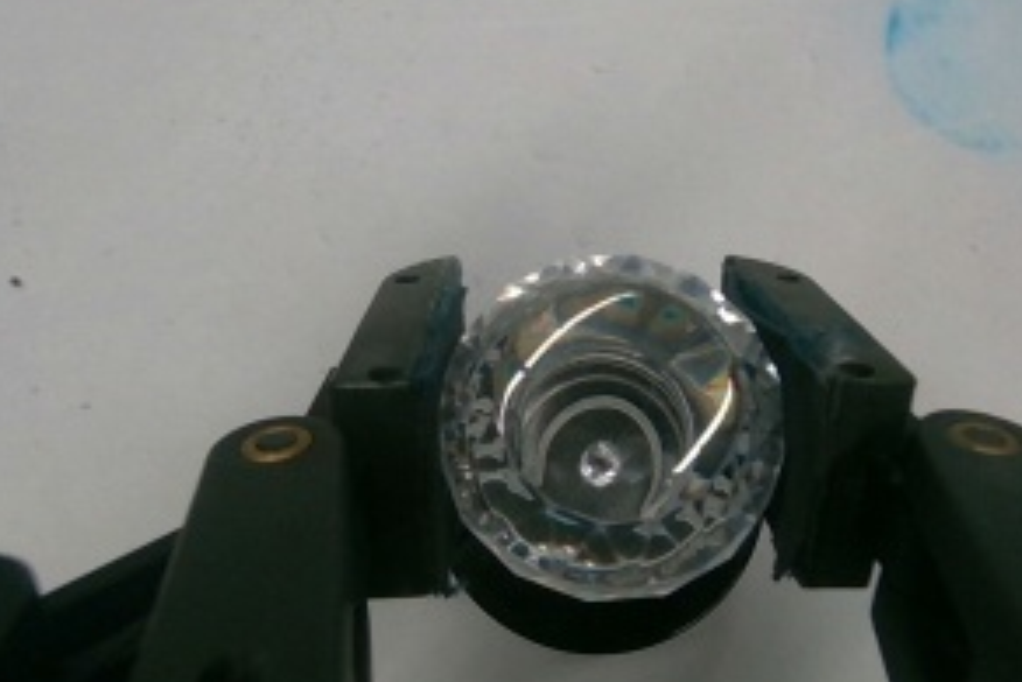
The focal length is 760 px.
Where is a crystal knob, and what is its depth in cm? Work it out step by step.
Pixel: (610, 438)
Endpoints: (612, 257), (612, 599)
Size in pixels = 599 - 257 = 342 px
Actual size ~ 4.2 cm
Distance from the camera = focal length * actual size / size in pixels = 760 * 4.2 / 342 = 9.3 cm
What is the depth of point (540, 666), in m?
0.132
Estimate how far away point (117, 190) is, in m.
0.159
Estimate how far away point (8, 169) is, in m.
0.162
